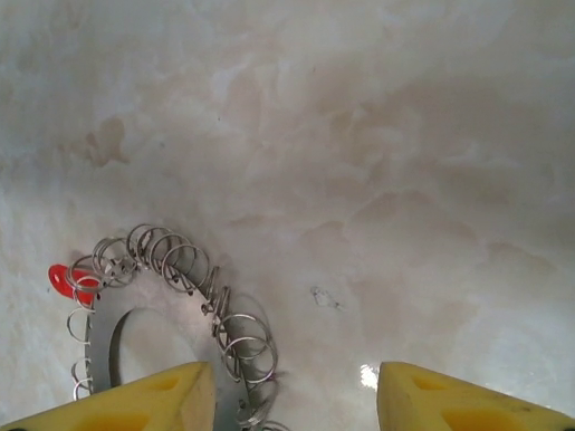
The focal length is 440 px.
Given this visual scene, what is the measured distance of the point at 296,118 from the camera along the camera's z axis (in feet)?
0.57

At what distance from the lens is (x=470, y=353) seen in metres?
0.14

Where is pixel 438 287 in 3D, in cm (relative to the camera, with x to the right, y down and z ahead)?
(5.0, 2.4, 14.4)

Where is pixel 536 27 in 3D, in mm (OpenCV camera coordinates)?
(70, -53, 122)

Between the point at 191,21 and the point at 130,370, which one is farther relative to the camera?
the point at 130,370

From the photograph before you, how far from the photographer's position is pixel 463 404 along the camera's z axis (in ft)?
0.23

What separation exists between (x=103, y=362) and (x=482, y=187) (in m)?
0.23

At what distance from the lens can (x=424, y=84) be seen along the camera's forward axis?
142mm

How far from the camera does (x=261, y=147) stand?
0.18 metres

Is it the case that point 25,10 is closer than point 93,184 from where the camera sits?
No

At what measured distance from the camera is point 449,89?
137mm

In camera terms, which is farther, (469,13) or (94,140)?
(94,140)

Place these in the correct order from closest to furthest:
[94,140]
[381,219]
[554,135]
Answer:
[554,135]
[381,219]
[94,140]

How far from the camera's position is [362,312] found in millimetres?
162

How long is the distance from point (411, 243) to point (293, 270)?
5.2cm

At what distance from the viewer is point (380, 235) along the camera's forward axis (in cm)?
15.5

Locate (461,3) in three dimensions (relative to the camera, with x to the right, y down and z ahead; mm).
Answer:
(53, -65, 133)

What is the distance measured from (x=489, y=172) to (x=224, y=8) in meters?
0.13

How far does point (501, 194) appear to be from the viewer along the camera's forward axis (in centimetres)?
13.0

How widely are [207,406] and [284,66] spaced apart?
0.13 metres

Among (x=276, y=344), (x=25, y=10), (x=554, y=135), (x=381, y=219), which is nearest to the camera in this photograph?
(x=554, y=135)

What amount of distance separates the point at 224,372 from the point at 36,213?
200 mm

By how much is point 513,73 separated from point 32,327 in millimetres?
349
